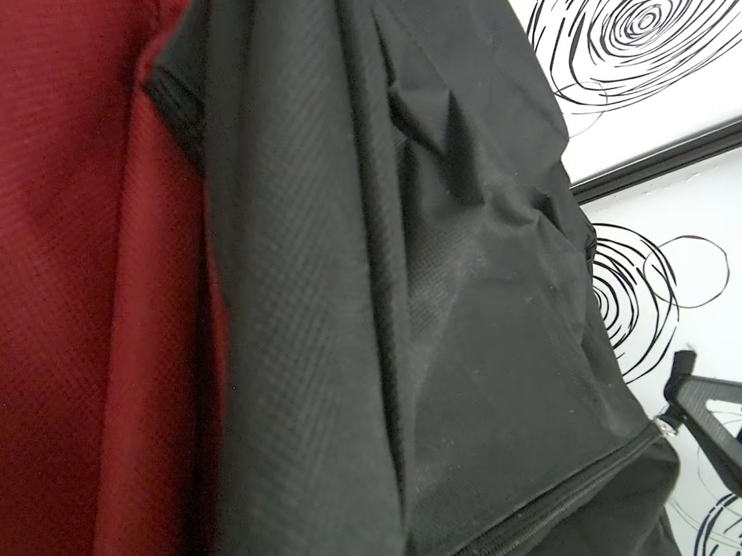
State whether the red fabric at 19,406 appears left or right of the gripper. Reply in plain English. I'd say left.
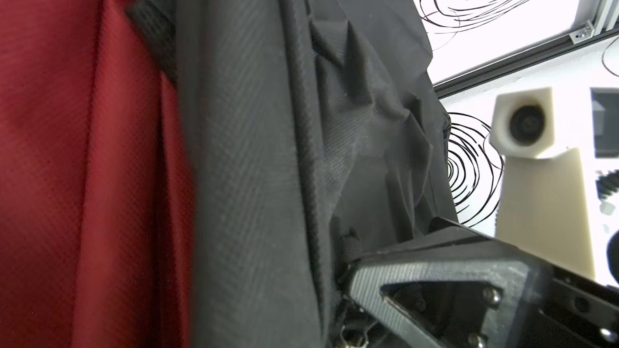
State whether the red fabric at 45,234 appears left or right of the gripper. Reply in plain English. I'd say left.
